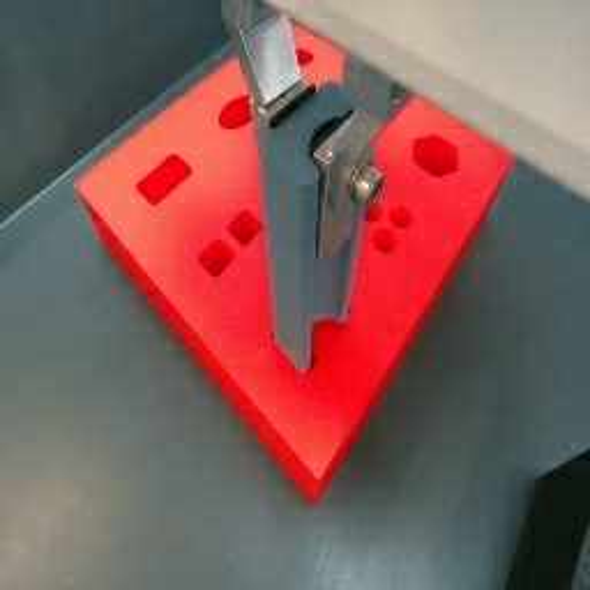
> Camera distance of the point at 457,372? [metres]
0.242 m.
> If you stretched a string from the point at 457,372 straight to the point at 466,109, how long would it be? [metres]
0.204 m.
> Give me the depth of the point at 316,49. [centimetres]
32.2 cm.
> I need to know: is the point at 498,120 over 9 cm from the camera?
Nope.
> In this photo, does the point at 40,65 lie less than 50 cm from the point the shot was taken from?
Yep.
